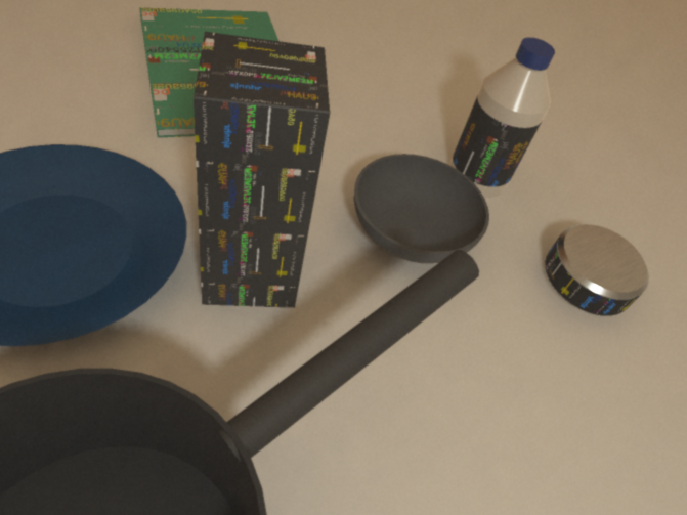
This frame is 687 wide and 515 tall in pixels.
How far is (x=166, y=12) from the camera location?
65.7 centimetres

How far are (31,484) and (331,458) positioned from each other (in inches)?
6.93

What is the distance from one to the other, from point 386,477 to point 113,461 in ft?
0.560

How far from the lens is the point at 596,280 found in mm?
467

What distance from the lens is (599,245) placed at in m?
0.496

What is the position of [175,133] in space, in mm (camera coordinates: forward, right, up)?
(541, -159, 118)

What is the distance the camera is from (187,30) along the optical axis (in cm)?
64.2

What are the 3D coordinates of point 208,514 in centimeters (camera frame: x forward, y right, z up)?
(33.5, -7.9, -15.2)

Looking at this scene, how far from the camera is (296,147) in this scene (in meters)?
0.316

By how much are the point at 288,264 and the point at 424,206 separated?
187 mm

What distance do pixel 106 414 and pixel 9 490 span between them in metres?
0.075

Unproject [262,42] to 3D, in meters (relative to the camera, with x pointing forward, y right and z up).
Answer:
(0.330, -0.047, 0.125)

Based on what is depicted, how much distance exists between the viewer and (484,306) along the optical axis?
474mm

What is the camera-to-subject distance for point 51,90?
0.553 m

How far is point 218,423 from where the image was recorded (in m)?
0.278

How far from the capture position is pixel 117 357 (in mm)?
392

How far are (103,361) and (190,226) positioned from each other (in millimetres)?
135

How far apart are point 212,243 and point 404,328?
14.4 centimetres
